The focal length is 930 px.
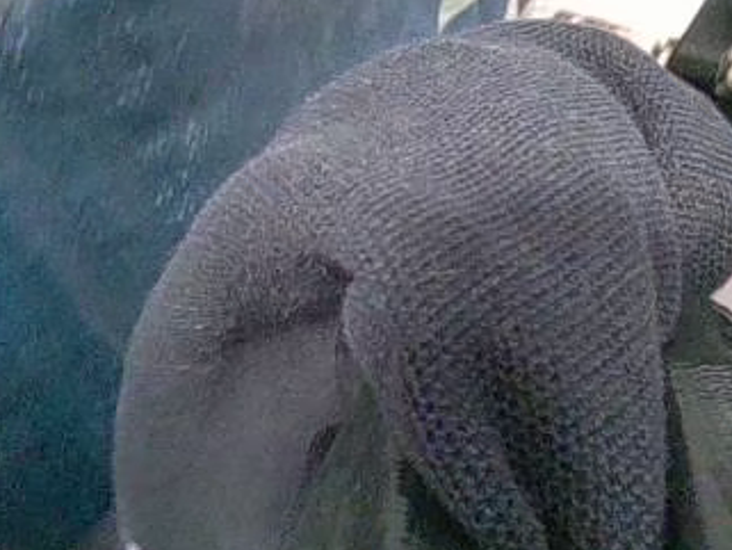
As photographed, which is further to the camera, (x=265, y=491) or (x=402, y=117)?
(x=265, y=491)

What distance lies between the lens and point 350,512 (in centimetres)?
6.3

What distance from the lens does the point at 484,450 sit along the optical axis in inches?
2.39

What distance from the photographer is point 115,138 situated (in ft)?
0.77

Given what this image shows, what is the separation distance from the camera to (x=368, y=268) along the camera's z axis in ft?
0.21

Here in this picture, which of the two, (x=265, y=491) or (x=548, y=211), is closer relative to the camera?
(x=548, y=211)

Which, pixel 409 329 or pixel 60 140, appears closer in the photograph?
pixel 409 329

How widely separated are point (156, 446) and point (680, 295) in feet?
0.25

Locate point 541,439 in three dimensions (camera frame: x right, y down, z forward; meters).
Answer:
(0.012, 0.011, 0.062)

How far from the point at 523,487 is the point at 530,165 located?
23 mm

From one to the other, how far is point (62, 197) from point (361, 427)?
181 mm

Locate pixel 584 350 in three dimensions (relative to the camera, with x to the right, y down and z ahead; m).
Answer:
(0.015, 0.005, 0.063)

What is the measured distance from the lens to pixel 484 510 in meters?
0.06

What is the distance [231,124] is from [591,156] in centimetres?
20.8

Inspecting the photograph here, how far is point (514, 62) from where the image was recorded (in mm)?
79

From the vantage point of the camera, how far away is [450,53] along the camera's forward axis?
0.273ft

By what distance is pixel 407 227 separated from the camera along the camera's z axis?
0.213 feet
